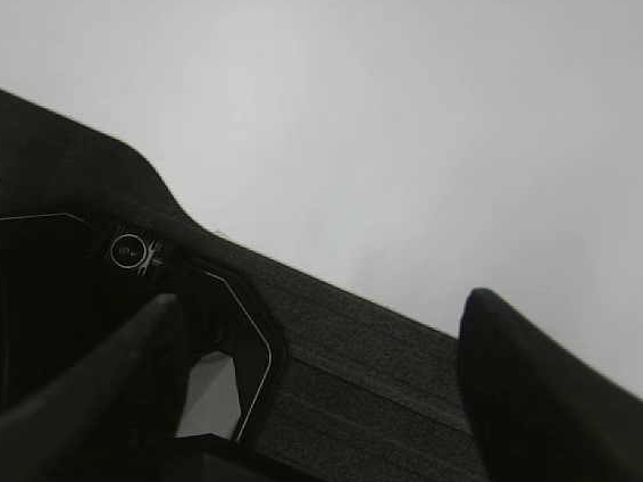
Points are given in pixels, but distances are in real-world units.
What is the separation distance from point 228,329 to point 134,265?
169 millimetres

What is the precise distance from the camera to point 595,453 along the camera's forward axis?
0.220ft

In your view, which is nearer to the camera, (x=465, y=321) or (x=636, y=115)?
(x=465, y=321)

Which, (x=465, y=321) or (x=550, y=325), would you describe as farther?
(x=550, y=325)

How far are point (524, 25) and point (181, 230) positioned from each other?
0.77 m

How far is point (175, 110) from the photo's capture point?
0.27 meters

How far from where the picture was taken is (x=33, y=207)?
964mm

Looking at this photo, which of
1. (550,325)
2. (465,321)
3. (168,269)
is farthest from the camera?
(168,269)

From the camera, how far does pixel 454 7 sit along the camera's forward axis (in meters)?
0.27

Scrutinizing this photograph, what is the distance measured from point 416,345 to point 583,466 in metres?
0.92

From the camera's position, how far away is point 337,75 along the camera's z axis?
0.890 feet

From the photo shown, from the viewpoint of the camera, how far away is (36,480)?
6.3 cm

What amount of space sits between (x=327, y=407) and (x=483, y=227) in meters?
0.76

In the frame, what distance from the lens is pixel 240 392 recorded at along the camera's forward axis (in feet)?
2.80

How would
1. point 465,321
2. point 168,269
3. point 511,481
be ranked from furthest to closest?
point 168,269 → point 465,321 → point 511,481

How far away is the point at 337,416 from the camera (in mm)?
966

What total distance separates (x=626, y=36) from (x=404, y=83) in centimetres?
11.2

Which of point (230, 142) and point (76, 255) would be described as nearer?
point (230, 142)

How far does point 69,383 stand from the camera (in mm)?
85

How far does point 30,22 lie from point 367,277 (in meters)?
0.21

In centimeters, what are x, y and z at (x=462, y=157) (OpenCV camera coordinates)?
(6.9, -4.1, 27.1)

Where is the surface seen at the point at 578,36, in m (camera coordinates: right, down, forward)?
(0.127, -0.101, 0.272)

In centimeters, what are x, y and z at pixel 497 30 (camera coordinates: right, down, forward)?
(8.7, -10.4, 27.2)
